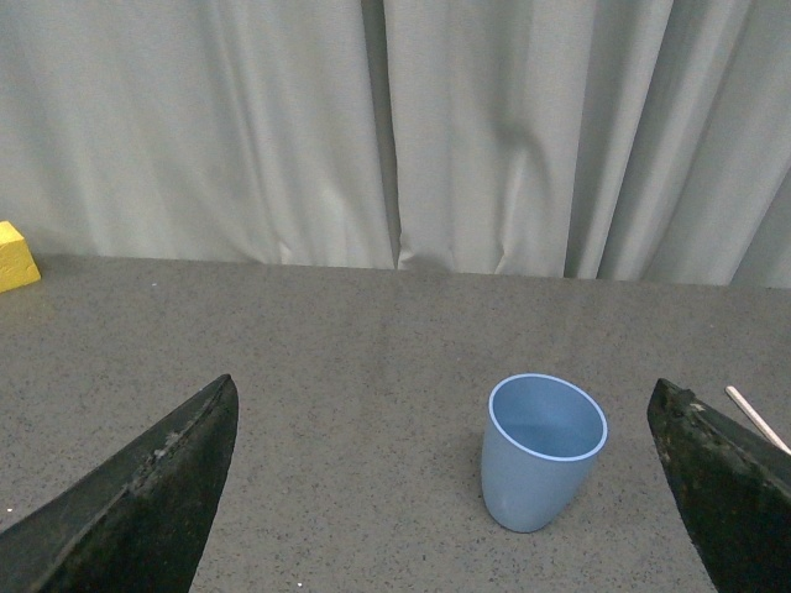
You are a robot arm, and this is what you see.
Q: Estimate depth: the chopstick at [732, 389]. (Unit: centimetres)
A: I'd say 53.4 cm.
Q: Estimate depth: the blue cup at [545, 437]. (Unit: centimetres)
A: I'd say 37.7 cm.
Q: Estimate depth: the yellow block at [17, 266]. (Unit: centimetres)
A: I'd say 60.1 cm.
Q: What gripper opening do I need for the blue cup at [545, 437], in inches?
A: Something like 2.7 in.
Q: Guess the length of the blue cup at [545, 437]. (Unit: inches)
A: 4.5 in.
